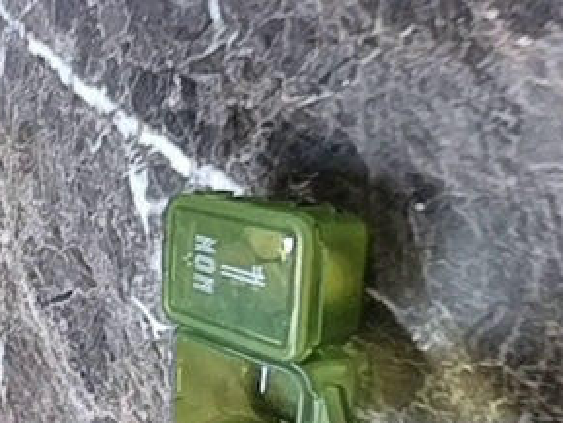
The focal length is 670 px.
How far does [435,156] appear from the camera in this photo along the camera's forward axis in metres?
0.127

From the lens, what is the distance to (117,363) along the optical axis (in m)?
0.199

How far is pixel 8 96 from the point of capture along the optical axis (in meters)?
0.243

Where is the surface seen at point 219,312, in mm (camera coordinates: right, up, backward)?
(-13, -20, -133)

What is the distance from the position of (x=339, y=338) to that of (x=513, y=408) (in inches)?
1.44

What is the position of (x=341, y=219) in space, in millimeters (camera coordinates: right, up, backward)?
(12, -2, -129)

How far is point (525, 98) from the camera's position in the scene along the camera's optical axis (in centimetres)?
11.4

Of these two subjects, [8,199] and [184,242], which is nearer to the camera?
[184,242]

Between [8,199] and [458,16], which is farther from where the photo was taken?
[8,199]

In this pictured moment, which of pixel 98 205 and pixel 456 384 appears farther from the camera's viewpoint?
pixel 98 205

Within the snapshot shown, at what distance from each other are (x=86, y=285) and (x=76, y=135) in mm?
48

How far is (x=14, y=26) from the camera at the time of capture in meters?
0.241

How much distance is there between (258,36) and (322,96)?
25 millimetres

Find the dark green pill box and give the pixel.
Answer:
[263,379]

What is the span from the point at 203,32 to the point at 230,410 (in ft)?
0.309

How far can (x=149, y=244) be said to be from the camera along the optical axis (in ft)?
0.608

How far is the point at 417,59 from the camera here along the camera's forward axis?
12.8cm

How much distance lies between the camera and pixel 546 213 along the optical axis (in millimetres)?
113
